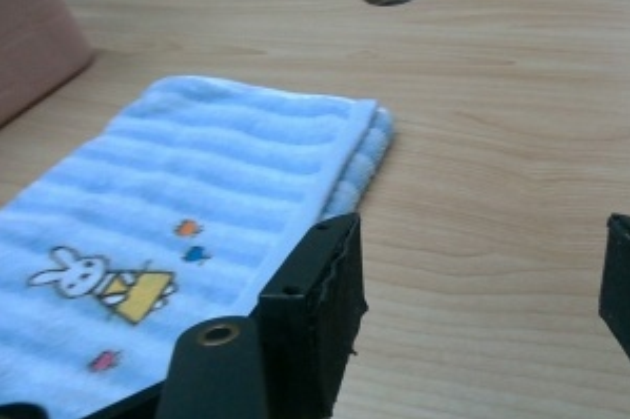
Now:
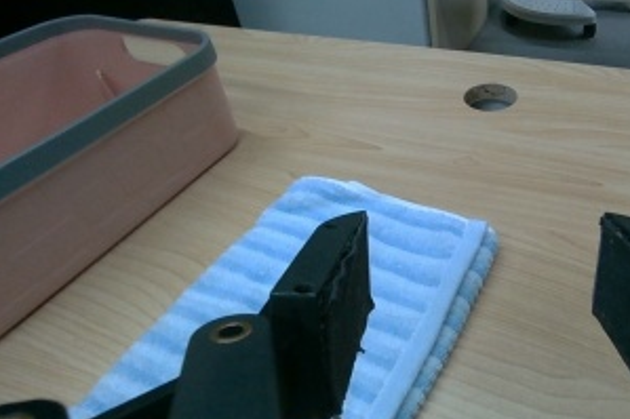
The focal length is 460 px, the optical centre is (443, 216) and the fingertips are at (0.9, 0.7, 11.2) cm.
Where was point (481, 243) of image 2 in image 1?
[370, 123]
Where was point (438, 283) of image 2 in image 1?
[319, 169]
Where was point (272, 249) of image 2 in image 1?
[117, 156]
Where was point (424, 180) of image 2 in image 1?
[313, 77]
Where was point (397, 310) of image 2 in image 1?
[268, 204]
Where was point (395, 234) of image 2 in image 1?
[271, 127]
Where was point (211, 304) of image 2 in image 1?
[28, 221]
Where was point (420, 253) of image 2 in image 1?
[299, 143]
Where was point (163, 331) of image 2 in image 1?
out of view
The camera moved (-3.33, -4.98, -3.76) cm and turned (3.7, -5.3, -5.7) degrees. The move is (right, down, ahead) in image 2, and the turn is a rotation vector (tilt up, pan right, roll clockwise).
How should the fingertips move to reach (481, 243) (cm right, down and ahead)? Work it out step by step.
Match in image 1: (370, 123)
Lens distortion: small
Without the rotation = (370, 123) rotated by (-3.7, 5.3, 5.7) degrees = (422, 150)
Parallax in y = 150 - 243 = -93 px
Pixels from centre = 150 - 216 = -66 px
Depth = (focal length × move down - pixels from centre × move ahead) / parallax = (460 × (-4.98) - (-66) × (-3.76)) / (-93) = (-2290.8 - 248.16) / (-93) = -2538.96 / (-93) = 27.3 cm
Right of the camera = (x - centre x) × depth / focal length = (481 - 443) × 27.3 / 460 = 2.3 cm
Down from the camera = (y - centre y) × depth / focal length = (243 - 216) × 27.3 / 460 = 1.6 cm
Offset = (right, down, depth) - fingertips = (2.3, 1.6, 27.3) - (0.9, 0.7, 11.2) = (1.4, 0.9, 16.1) cm
If I closed now, would that point be between the fingertips? no
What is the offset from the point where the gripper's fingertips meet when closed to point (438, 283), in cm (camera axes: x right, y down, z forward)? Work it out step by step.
Match in image 1: (319, 169)
Lens distortion: small
Without the rotation = (319, 169) rotated by (-3.7, 5.3, 5.7) degrees = (368, 190)
Parallax in y = 190 - 283 = -93 px
Pixels from centre = 190 - 216 = -26 px
Depth = (focal length × move down - pixels from centre × move ahead) / parallax = (460 × (-4.98) - (-26) × (-3.76)) / (-93) = (-2290.8 - 97.76) / (-93) = -2388.56 / (-93) = 25.7 cm
Right of the camera = (x - centre x) × depth / focal length = (438 - 443) × 25.7 / 460 = -0.3 cm
Down from the camera = (y - centre y) × depth / focal length = (283 - 216) × 25.7 / 460 = 3.7 cm
Offset = (right, down, depth) - fingertips = (-0.3, 3.7, 25.7) - (0.9, 0.7, 11.2) = (-1.2, 3.0, 14.5) cm
If I closed now, would that point be between the fingertips? no
